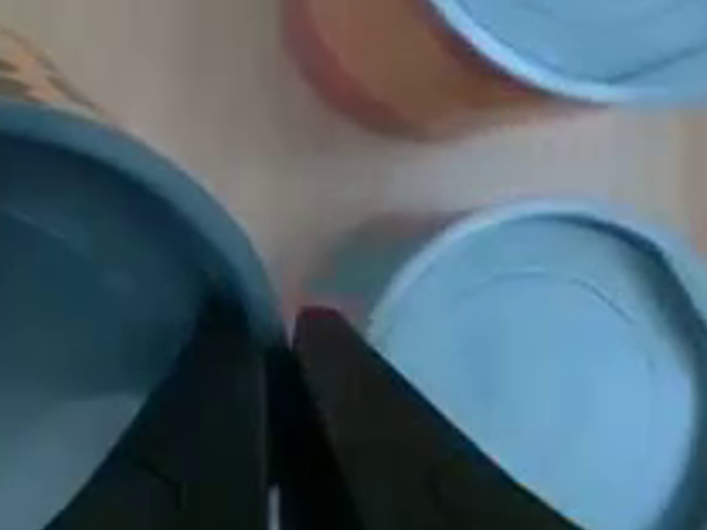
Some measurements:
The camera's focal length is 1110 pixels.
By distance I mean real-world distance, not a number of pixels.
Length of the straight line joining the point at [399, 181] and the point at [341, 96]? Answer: 5.7 centimetres
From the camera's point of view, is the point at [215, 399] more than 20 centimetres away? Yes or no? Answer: No
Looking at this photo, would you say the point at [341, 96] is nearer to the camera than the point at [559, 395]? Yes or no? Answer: No
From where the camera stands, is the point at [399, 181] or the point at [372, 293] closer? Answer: The point at [372, 293]
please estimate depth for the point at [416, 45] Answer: 16.1 centimetres
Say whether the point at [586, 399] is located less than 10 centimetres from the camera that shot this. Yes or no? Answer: No
